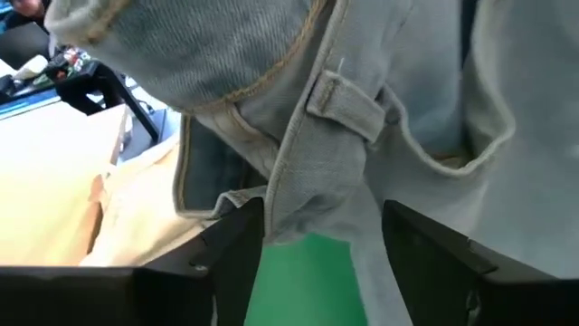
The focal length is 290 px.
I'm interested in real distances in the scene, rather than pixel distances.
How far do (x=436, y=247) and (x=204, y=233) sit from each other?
0.195ft

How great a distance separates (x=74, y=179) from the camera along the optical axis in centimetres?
79.2

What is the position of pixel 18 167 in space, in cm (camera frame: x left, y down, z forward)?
(84.3, 0.2, 89.3)

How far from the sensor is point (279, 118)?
0.109 meters

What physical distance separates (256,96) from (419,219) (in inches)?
2.66

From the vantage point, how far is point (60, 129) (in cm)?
100.5

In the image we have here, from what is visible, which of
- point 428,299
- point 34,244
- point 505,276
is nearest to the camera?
point 505,276

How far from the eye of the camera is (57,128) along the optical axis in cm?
101.5

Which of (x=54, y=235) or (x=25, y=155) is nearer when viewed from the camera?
(x=54, y=235)

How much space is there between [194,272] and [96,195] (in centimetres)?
77.3

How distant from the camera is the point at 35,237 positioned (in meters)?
0.670

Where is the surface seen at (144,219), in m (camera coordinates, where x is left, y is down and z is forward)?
(0.287, 0.104, 0.567)

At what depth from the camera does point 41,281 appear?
1.40 inches

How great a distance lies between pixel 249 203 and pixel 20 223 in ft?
2.979

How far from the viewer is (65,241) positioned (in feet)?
2.101

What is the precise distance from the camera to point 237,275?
74 millimetres

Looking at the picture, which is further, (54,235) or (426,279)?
(54,235)

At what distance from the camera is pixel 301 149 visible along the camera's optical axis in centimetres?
10.0

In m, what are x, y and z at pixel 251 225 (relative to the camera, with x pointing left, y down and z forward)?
(0.012, 0.018, 0.086)

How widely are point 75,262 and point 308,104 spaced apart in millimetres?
709

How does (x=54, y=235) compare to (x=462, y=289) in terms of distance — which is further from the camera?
(x=54, y=235)

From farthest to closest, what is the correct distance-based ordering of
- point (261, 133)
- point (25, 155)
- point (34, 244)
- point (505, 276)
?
point (25, 155)
point (34, 244)
point (261, 133)
point (505, 276)

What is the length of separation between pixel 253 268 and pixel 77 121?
3.937 feet
